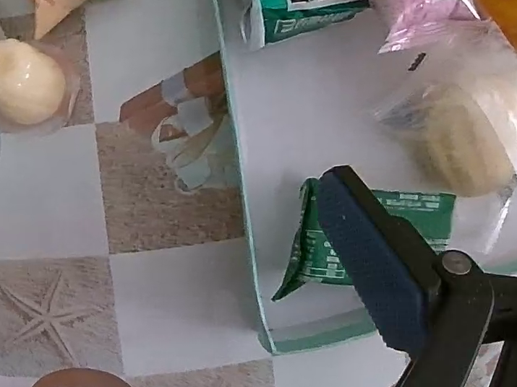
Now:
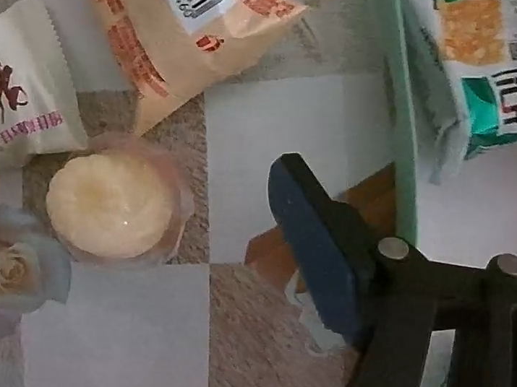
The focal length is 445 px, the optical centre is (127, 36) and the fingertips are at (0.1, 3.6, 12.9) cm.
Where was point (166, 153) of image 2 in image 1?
[59, 51]
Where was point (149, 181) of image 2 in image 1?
[43, 56]
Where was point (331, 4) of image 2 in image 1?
out of view
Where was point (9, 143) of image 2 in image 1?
out of view
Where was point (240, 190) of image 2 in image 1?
[112, 70]
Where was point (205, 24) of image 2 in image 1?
out of view
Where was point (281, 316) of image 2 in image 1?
[152, 161]
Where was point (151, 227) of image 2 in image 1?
[49, 90]
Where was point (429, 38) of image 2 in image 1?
out of view
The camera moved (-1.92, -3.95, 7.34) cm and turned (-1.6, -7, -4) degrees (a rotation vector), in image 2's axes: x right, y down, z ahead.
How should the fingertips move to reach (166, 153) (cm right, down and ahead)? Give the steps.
Match in image 1: (59, 51)
Lens distortion: small
With the camera's turn undone = (59, 51) rotated by (1.6, 7, 4) degrees = (113, 36)
Disparity in y = 36 - 153 = -117 px
Pixels from centre = 36 - 36 = 0 px
Depth = (focal length × move down - pixels from centre × move ahead) / disparity = (445 × (-3.95) - 0 × 7.34) / (-117) = (-1757.75 - 0) / (-117) = -1757.75 / (-117) = 15.0 cm
Right of the camera = (x - centre x) × depth / focal length = (166 - 127) × 15.0 / 445 = 1.3 cm
Down from the camera = (y - centre y) × depth / focal length = (153 - 36) × 15.0 / 445 = 3.9 cm
Offset = (right, down, depth) - fingertips = (1.3, 3.9, 15.0) - (0.1, 3.6, 12.9) = (1.2, 0.3, 2.1) cm
Would closing now pinch that exact spot? no
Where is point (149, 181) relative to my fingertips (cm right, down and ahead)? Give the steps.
Match in image 1: (43, 56)
Lens distortion: small
With the camera's turn undone = (43, 56) rotated by (1.6, 7, 4) degrees = (98, 39)
Disparity in y = 39 - 181 = -142 px
Pixels from centre = 39 - 36 = 3 px
Depth = (focal length × move down - pixels from centre × move ahead) / disparity = (445 × (-3.95) - 3 × 7.34) / (-142) = (-1757.75 - 22.02) / (-142) = -1779.77 / (-142) = 12.5 cm
Right of the camera = (x - centre x) × depth / focal length = (149 - 127) × 12.5 / 445 = 0.6 cm
Down from the camera = (y - centre y) × depth / focal length = (181 - 36) × 12.5 / 445 = 4.1 cm
Offset = (right, down, depth) - fingertips = (0.6, 4.1, 12.5) - (0.1, 3.6, 12.9) = (0.5, 0.5, -0.4) cm
Would closing now pinch that exact spot? yes
